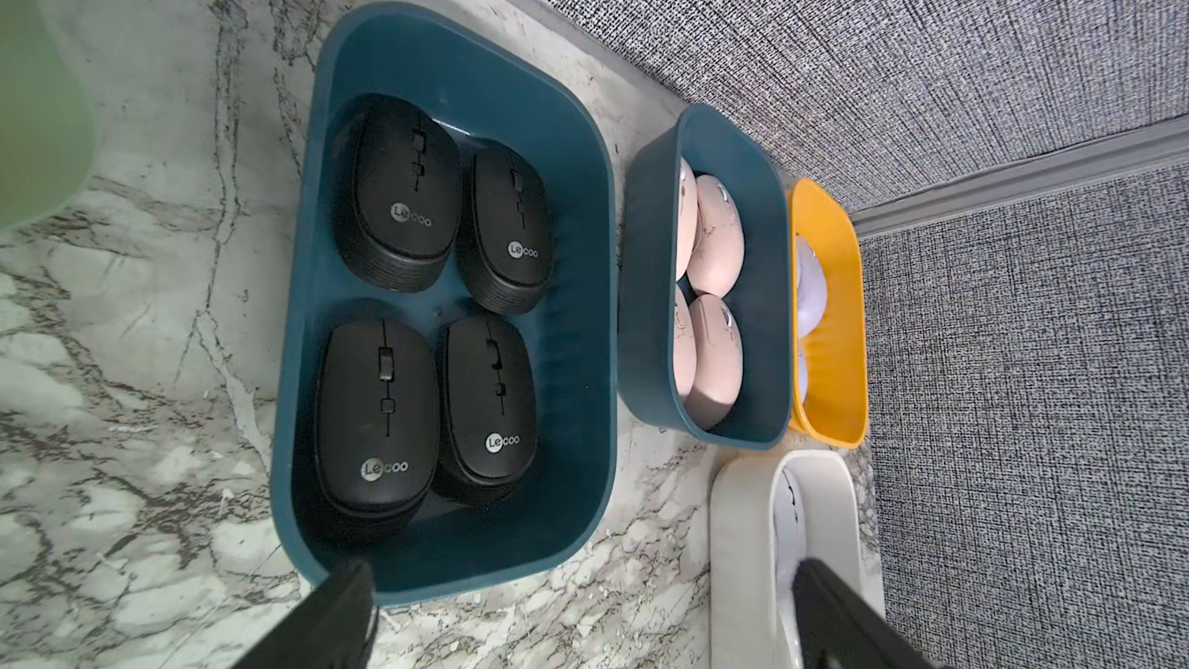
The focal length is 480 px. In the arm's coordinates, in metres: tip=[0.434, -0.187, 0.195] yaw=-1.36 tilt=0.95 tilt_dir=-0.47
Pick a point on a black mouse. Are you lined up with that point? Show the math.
Black mouse: pixel (403, 189)
Where the gripper would land if it went straight down: (344, 498)
Error right in the image: about 0.017 m
Error up in the image: about 0.137 m
Image right, in the arm's axes = (cos(yaw), sin(yaw)) = (cos(-1.36), sin(-1.36)) = (0.209, -0.978)
Image up, in the arm's axes = (-sin(yaw), cos(yaw)) = (0.978, 0.209)
Move = error right * image right + error up * image up = 0.017 * (0.209, -0.978) + 0.137 * (0.978, 0.209) = (0.138, 0.012) m
Goal = tip + move = (0.434, -0.187) + (0.138, 0.012) = (0.572, -0.175) m
Distance to move = sqrt(0.138^2 + 0.012^2) = 0.139 m
Lined up (within 0.02 m)? 0.139 >= 0.02, so no
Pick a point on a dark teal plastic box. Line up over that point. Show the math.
Dark teal plastic box: pixel (398, 52)
Where the gripper would land if it went straight down: (344, 498)
Error right in the image: about 0.004 m
Error up in the image: about 0.196 m
Image right, in the arm's axes = (cos(yaw), sin(yaw)) = (cos(-1.36), sin(-1.36)) = (0.209, -0.978)
Image up, in the arm's axes = (-sin(yaw), cos(yaw)) = (0.978, 0.209)
Move = error right * image right + error up * image up = 0.004 * (0.209, -0.978) + 0.196 * (0.978, 0.209) = (0.193, 0.037) m
Goal = tip + move = (0.434, -0.187) + (0.193, 0.037) = (0.627, -0.150) m
Distance to move = sqrt(0.193^2 + 0.037^2) = 0.197 m
Lined up already (within 0.02 m)? 0.197 >= 0.02, so no
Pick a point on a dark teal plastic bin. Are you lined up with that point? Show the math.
Dark teal plastic bin: pixel (704, 138)
Where the gripper would land if it went straight down: (344, 498)
Error right in the image: about 0.247 m
Error up in the image: about 0.240 m
Image right, in the arm's axes = (cos(yaw), sin(yaw)) = (cos(-1.36), sin(-1.36)) = (0.209, -0.978)
Image up, in the arm's axes = (-sin(yaw), cos(yaw)) = (0.978, 0.209)
Move = error right * image right + error up * image up = 0.247 * (0.209, -0.978) + 0.240 * (0.978, 0.209) = (0.286, -0.191) m
Goal = tip + move = (0.434, -0.187) + (0.286, -0.191) = (0.720, -0.378) m
Distance to move = sqrt(0.286^2 + (-0.191)^2) = 0.344 m
Lined up (within 0.02 m)? 0.344 >= 0.02, so no
